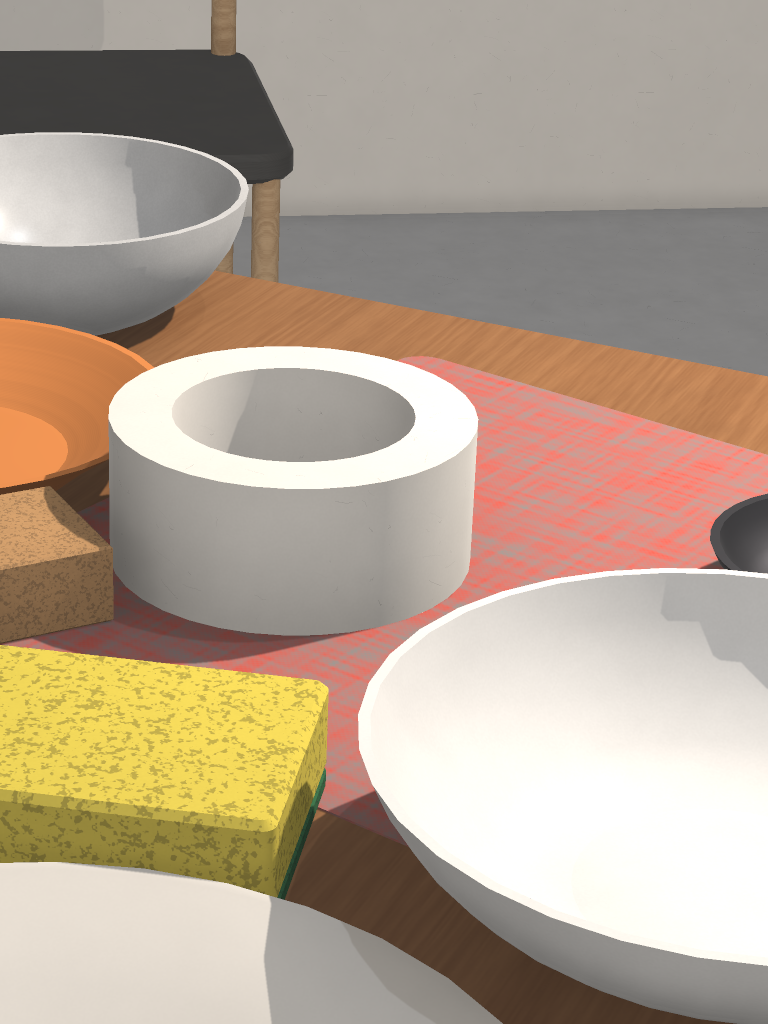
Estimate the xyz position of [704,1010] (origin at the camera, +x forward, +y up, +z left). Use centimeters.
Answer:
(54.0, -10.8, -6.9)

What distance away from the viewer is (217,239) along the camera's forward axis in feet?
3.092

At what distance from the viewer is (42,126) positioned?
8.267 ft

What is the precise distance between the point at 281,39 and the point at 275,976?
318.0cm

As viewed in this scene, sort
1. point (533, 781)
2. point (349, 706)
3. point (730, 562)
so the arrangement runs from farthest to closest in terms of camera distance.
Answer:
point (730, 562), point (349, 706), point (533, 781)

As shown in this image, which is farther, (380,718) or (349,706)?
(349,706)

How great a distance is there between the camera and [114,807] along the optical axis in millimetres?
595

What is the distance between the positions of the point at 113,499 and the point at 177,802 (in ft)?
0.625

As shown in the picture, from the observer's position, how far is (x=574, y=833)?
0.641 meters

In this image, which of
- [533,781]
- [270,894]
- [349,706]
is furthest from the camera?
[349,706]

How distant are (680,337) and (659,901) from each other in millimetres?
2771

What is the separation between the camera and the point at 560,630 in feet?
2.212

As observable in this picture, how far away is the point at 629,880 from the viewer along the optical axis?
62.3cm

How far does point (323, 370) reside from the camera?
809mm

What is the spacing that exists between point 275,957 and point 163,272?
411 millimetres

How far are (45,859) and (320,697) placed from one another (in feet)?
0.285

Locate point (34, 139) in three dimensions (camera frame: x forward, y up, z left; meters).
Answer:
(1.030, 0.154, 0.144)

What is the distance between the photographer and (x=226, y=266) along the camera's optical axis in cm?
290.7

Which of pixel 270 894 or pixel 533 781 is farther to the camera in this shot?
pixel 533 781

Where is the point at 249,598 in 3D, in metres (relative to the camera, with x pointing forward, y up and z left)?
(0.740, -0.026, 0.040)

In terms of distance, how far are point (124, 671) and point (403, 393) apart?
0.177 meters

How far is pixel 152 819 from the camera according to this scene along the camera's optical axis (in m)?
0.593
